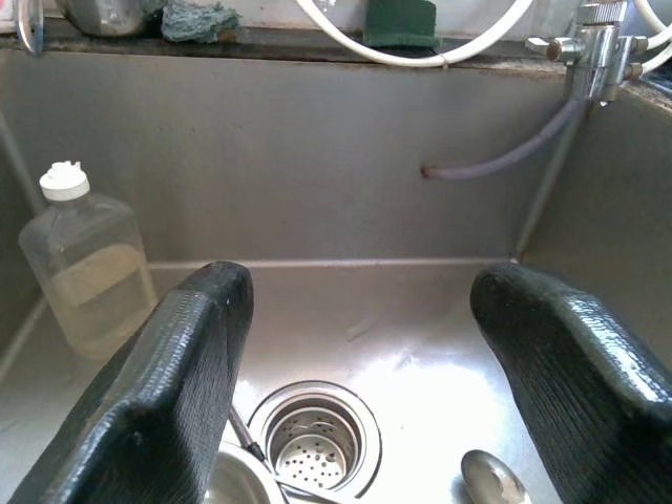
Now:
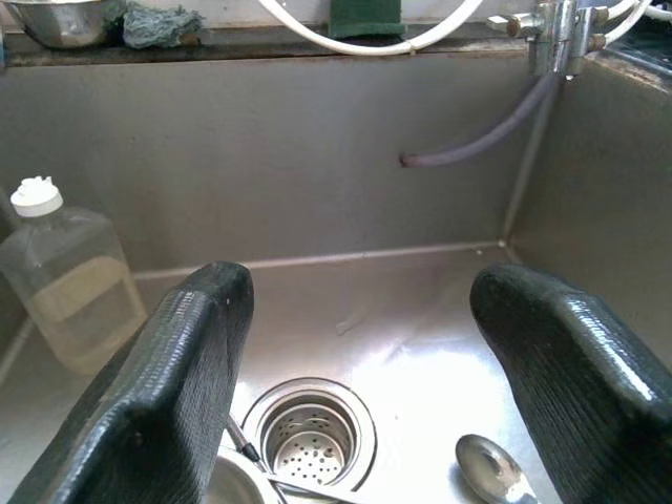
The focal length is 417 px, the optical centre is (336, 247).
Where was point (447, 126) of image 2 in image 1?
[472, 141]
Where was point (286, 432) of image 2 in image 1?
[289, 433]
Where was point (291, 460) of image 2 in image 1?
[293, 462]
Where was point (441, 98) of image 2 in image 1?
[468, 113]
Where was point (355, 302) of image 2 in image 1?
[366, 309]
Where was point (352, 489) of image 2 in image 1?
[355, 496]
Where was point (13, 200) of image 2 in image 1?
[41, 182]
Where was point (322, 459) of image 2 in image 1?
[324, 463]
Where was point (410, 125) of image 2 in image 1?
[435, 137]
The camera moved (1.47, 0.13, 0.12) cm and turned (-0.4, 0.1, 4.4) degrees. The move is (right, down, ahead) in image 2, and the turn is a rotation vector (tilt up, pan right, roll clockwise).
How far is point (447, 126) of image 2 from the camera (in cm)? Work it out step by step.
In image 1: (472, 141)
Lens distortion: small
Without the rotation = (472, 141) rotated by (0.4, -0.1, -4.4) degrees = (463, 128)
Shift in x = 463 - 447 = 16 px
Pixels from centre = 463 - 336 = 127 px
Depth = (focal length * move right - pixels from centre * move ahead) / shift = (417 * 1.47 - 127 * 0.12) / 16 = (612.99 - 15.24) / 16 = 597.75 / 16 = 37.4 cm
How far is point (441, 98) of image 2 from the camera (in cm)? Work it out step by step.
In image 1: (468, 113)
Lens distortion: small
Without the rotation = (468, 113) rotated by (0.4, -0.1, -4.4) degrees = (457, 100)
Shift in x = 457 - 441 = 16 px
Pixels from centre = 457 - 336 = 121 px
Depth = (focal length * move right - pixels from centre * move ahead) / shift = (417 * 1.47 - 121 * 0.12) / 16 = (612.99 - 14.52) / 16 = 598.47 / 16 = 37.4 cm
